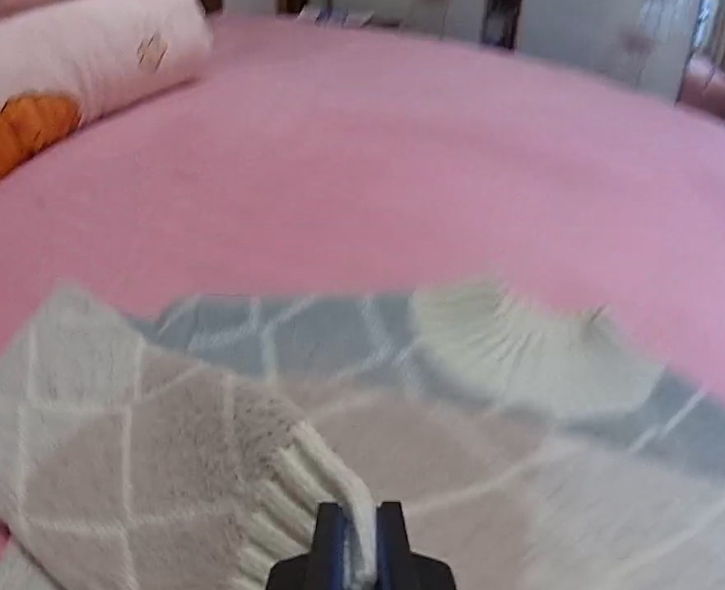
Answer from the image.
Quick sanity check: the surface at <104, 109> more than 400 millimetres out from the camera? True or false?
True.

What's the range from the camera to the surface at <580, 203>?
Roughly 509 millimetres.

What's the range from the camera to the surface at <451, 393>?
Roughly 276 millimetres.

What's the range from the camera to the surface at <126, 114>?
Roughly 727 millimetres.

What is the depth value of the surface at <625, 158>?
Roughly 657 millimetres.

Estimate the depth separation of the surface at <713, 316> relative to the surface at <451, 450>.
Roughly 125 millimetres.

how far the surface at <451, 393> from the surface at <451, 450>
Roughly 39 millimetres.

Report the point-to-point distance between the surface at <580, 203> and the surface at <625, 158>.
Roughly 236 millimetres.

